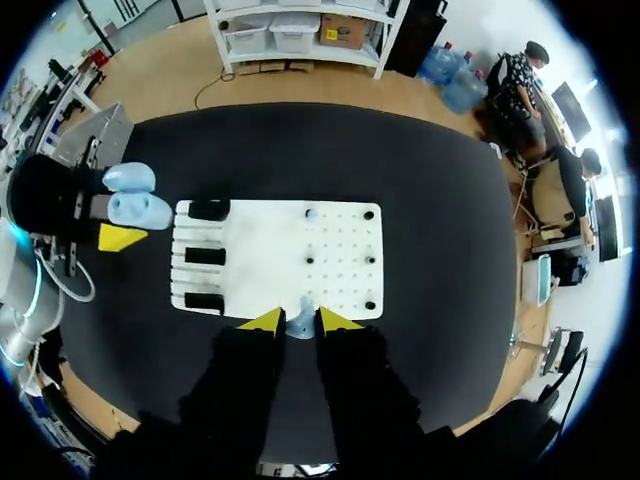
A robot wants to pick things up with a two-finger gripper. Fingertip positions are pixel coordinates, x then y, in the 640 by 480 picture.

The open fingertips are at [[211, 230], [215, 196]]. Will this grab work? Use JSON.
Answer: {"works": true}

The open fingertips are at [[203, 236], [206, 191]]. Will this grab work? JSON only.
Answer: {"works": true}

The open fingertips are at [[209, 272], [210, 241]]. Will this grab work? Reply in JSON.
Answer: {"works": true}

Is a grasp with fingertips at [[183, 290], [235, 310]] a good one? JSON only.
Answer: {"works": true}

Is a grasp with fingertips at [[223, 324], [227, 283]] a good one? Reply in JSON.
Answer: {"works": true}

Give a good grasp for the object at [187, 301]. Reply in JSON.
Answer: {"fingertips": [[206, 315], [209, 284]]}

